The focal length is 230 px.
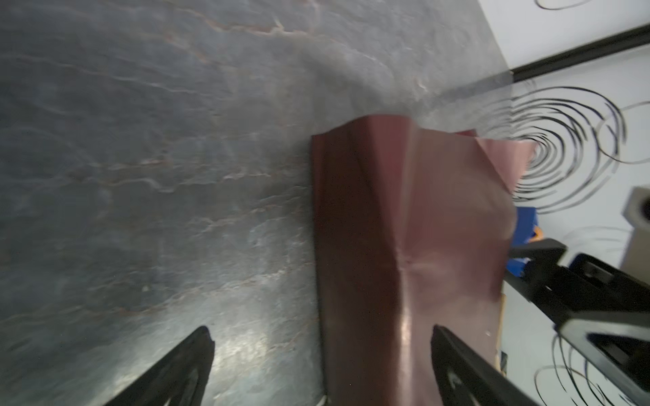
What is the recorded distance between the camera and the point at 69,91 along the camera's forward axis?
0.088 meters

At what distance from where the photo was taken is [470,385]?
0.230 feet

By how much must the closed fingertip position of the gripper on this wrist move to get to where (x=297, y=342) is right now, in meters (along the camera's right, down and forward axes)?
(-0.018, 0.041, 0.067)

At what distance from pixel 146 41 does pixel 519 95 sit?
2.882 feet

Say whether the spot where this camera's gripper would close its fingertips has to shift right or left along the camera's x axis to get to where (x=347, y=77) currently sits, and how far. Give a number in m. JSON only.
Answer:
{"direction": "right", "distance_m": 0.021}

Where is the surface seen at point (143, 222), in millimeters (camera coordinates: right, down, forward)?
(-82, 7, 103)

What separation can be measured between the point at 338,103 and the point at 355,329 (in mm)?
156

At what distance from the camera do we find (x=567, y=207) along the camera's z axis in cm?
56.5

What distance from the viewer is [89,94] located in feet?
0.299

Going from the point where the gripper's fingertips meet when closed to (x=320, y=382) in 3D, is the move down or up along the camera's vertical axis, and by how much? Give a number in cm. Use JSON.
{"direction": "down", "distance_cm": 7.8}

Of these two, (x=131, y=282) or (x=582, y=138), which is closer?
(x=131, y=282)

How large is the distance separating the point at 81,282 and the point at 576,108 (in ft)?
2.976

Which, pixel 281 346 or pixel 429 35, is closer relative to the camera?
pixel 281 346

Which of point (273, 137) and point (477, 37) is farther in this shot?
point (477, 37)

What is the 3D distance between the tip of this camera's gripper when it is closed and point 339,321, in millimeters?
65

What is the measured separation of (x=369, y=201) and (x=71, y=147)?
0.427ft

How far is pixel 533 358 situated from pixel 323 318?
744 mm

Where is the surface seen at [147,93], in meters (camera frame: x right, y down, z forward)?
(-0.080, -0.048, 0.103)

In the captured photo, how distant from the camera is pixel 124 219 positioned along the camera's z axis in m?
0.099

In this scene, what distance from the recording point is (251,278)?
0.138 m

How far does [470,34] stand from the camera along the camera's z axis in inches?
15.05

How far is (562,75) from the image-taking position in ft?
1.931

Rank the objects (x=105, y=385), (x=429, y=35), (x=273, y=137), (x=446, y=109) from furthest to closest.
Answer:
(x=446, y=109), (x=429, y=35), (x=273, y=137), (x=105, y=385)

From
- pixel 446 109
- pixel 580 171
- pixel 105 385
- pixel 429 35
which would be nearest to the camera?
pixel 105 385

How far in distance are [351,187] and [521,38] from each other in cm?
70.4

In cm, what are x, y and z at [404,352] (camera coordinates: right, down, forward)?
(4.4, 7.3, 12.2)

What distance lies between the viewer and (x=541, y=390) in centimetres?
57.2
